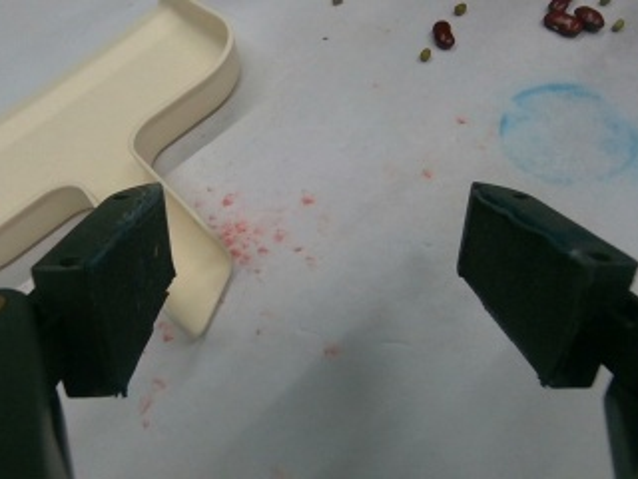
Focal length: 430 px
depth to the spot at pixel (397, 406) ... 0.13 m.
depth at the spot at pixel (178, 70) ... 0.22 m.
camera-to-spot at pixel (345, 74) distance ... 0.20 m.
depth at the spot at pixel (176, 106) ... 0.18 m.
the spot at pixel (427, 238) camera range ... 0.15 m.
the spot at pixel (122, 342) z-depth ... 0.08 m.
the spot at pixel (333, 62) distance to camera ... 0.20 m.
